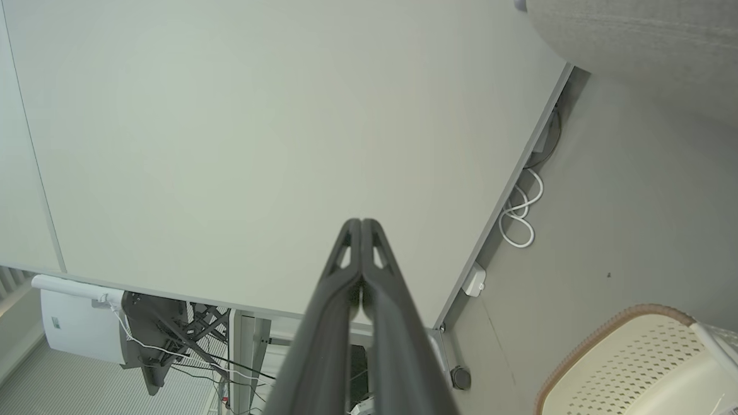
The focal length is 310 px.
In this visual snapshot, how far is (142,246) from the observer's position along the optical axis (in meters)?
0.825

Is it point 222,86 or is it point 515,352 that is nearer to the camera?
point 222,86

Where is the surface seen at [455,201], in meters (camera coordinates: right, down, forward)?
(0.222, -0.015, 0.799)

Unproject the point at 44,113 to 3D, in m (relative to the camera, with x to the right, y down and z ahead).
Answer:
(-0.713, -0.208, 0.631)

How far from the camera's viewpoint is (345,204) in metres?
0.789

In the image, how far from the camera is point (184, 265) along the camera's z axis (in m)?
0.863

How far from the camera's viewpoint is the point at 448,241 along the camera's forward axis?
863mm

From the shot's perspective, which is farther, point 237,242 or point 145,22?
point 237,242

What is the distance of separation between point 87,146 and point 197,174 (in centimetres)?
24.8

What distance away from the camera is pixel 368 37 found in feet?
1.991

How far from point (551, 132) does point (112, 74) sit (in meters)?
0.997

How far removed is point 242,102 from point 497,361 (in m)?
0.889

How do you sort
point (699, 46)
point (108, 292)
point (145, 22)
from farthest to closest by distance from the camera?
point (108, 292) → point (145, 22) → point (699, 46)

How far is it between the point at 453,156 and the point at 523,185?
248 mm

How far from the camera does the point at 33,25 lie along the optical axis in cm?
54.9

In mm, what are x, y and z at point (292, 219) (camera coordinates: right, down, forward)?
(-201, 31, 806)

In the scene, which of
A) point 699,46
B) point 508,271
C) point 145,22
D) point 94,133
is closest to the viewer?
point 699,46

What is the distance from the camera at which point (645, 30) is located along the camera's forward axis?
20.6 cm

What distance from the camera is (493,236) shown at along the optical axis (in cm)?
93.8

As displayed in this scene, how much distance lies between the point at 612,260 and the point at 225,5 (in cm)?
85.3

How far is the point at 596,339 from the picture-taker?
37.7cm

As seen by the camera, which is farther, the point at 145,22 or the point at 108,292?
the point at 108,292

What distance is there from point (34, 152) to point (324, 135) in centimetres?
68.3
